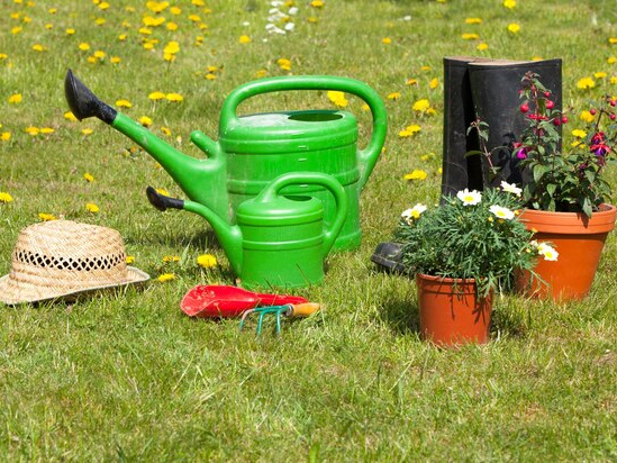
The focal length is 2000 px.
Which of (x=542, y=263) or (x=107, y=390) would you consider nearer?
(x=107, y=390)

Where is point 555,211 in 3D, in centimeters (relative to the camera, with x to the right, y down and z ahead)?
(80, -6, 645)

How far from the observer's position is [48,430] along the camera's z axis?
4.88m

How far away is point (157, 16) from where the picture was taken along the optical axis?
16246 mm

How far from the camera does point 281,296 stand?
21.0ft

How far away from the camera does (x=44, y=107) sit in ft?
40.3

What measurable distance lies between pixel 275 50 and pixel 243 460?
9781mm

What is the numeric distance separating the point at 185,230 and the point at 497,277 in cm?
302

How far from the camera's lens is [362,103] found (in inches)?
473

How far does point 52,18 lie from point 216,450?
11739 mm

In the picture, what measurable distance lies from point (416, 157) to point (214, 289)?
163 inches

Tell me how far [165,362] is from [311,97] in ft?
22.4

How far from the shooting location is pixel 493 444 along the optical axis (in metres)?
4.82

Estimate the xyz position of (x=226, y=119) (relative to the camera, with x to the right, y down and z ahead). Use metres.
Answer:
(-0.31, -0.42, 7.49)

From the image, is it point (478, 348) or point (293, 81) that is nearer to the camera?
point (478, 348)

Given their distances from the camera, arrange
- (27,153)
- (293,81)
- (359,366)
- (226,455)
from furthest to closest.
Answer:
(27,153), (293,81), (359,366), (226,455)

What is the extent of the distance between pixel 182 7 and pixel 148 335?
1102 centimetres

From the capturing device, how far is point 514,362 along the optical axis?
567 centimetres

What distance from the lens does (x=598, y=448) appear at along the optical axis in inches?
187

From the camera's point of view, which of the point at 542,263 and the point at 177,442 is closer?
the point at 177,442

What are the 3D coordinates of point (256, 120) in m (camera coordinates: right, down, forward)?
(-0.20, -0.43, 7.66)

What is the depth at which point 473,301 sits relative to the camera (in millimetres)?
5744

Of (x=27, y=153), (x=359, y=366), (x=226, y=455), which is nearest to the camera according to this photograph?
(x=226, y=455)
